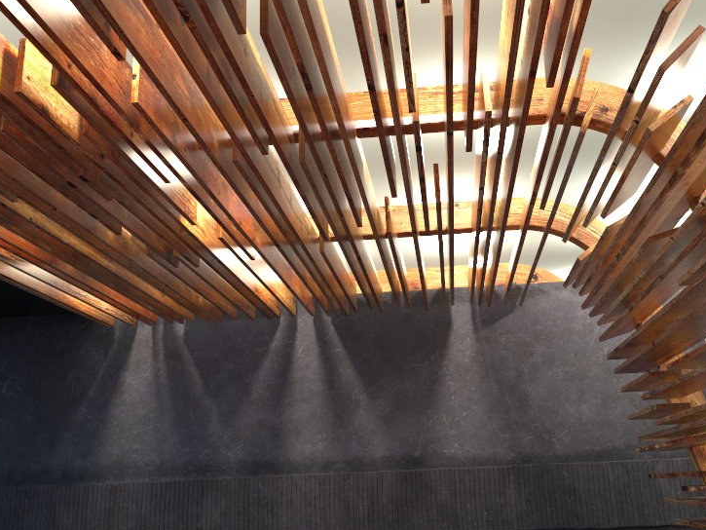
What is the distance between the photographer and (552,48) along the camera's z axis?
2737mm

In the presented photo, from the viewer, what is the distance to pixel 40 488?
22.3ft

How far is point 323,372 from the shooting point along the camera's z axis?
6778 millimetres

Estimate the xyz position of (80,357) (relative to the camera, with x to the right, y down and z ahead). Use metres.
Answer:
(-2.20, 0.73, 7.03)

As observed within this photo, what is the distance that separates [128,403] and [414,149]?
3.28m

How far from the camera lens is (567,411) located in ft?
21.3

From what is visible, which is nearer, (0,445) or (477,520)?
(477,520)

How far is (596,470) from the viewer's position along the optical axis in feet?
20.9

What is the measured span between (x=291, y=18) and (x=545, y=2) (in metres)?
0.75

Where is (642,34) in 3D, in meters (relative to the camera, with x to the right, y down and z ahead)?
(1.35, -1.07, 3.89)

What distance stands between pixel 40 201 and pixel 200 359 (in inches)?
122

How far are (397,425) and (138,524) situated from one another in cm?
207

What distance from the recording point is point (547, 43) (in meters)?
2.85

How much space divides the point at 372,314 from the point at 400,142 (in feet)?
11.8

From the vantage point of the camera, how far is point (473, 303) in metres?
6.78

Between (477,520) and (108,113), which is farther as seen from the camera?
(477,520)

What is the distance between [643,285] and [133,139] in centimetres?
252

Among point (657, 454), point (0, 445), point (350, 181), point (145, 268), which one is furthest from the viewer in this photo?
point (0, 445)

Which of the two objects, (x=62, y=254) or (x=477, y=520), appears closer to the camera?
(x=62, y=254)

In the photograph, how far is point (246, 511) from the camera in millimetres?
6574

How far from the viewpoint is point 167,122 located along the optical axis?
328cm

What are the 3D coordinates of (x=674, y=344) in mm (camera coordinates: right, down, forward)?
(1540, 376, 4137)

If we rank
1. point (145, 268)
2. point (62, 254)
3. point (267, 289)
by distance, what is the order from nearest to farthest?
point (62, 254)
point (145, 268)
point (267, 289)
